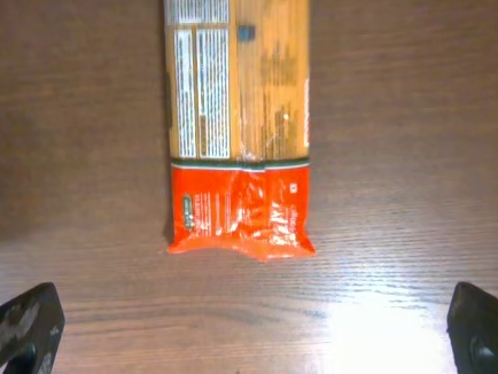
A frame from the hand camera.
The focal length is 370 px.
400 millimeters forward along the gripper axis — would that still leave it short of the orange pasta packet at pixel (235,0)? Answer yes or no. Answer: no
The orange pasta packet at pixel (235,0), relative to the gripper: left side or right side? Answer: left
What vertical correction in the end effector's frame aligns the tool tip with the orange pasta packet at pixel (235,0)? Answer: 69 millimeters up
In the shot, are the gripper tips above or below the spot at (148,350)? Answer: above
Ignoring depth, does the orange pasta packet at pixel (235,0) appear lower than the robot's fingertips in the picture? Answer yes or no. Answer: no
